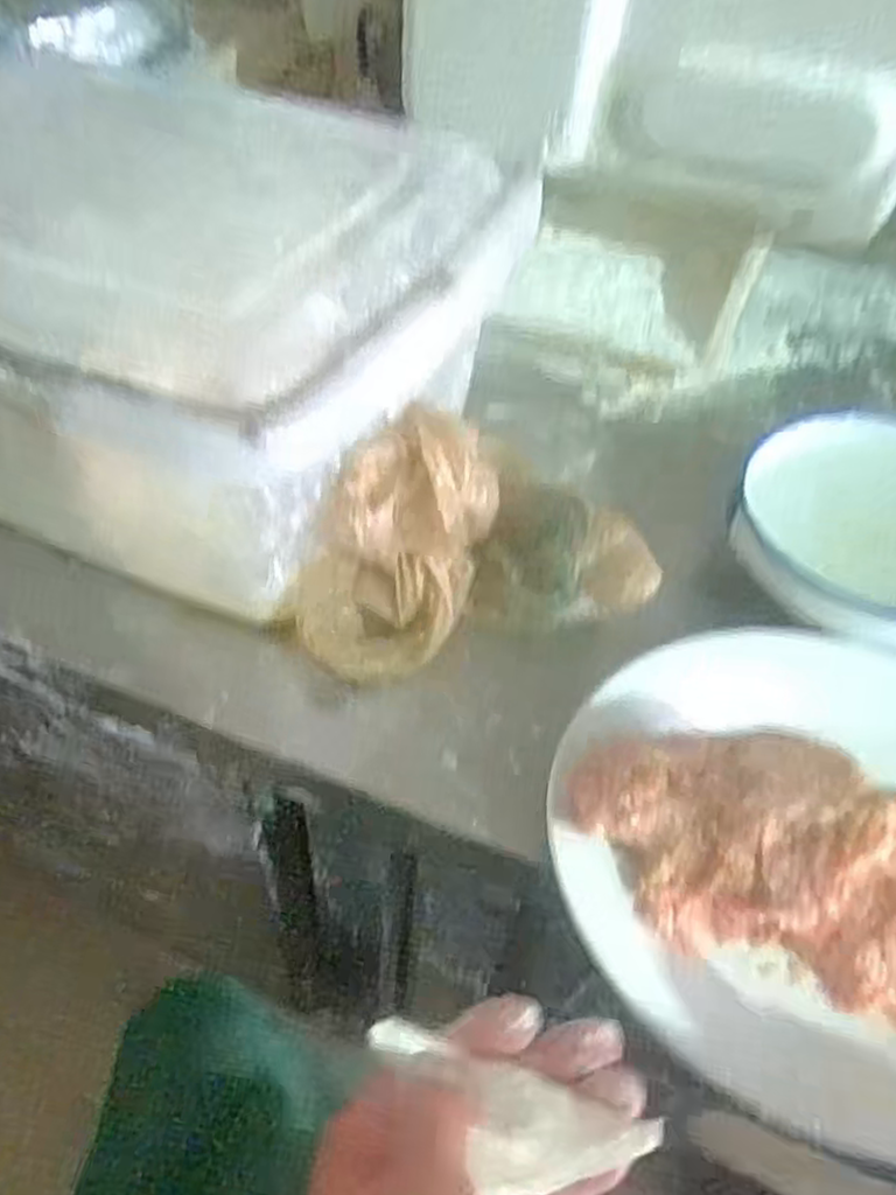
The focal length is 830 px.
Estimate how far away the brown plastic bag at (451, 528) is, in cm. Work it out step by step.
Edges: (294, 584), (661, 584)
Real size ≈ 18.0 cm
Apparent size = 661 - 294 = 367 px
Depth = focal length · real size / apparent size = 830 · 18.0 / 367 = 40.7 cm
